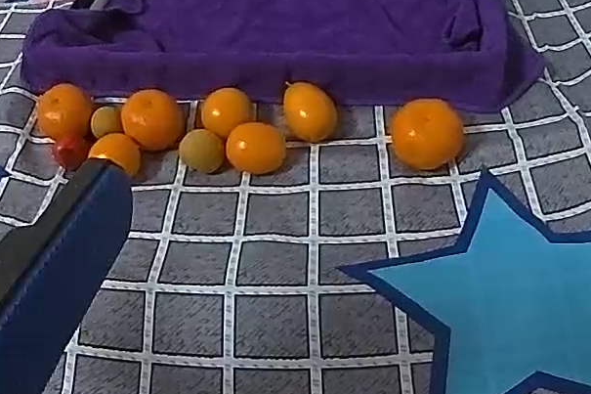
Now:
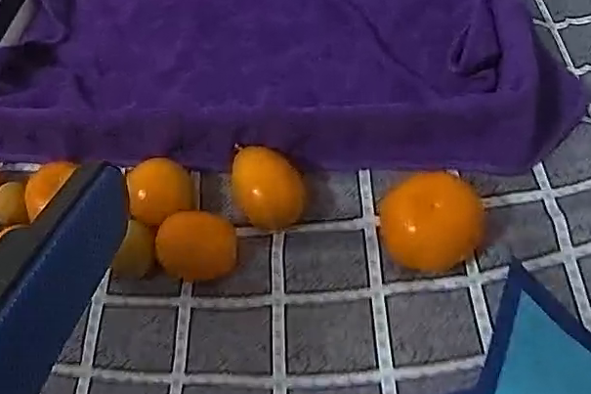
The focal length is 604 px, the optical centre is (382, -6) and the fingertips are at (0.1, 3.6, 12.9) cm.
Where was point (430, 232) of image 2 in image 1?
[424, 137]
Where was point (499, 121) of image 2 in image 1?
[477, 74]
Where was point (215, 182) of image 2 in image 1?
[268, 110]
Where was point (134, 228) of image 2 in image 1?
[207, 137]
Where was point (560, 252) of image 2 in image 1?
[517, 164]
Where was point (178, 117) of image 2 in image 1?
[241, 63]
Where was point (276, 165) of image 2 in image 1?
[317, 95]
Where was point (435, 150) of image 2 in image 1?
[430, 91]
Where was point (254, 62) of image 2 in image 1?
[295, 35]
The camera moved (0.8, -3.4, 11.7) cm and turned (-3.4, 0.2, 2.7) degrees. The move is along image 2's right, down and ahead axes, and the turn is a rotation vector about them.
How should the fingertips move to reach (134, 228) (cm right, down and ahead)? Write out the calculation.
Same point in image 1: (207, 137)
Lens distortion: too large to triangulate
Depth by eye ≈ 23.7 cm
Right of the camera ≈ -11.0 cm
Down from the camera ≈ 10.3 cm
From the fingertips = (right, down, depth) - fingertips = (-11.0, 10.3, 23.7) - (0.1, 3.6, 12.9) = (-11.1, 6.7, 10.8) cm
Is that point where the fingertips would close? no
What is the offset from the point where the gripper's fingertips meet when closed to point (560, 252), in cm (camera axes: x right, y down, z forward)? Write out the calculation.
Same point in image 1: (517, 164)
Lens distortion: too large to triangulate
Depth by eye ≈ 23.5 cm
Right of the camera ≈ 7.6 cm
Down from the camera ≈ 11.1 cm
From the fingertips = (right, down, depth) - fingertips = (7.6, 11.1, 23.5) - (0.1, 3.6, 12.9) = (7.5, 7.5, 10.6) cm
Is that point where the fingertips would close? no
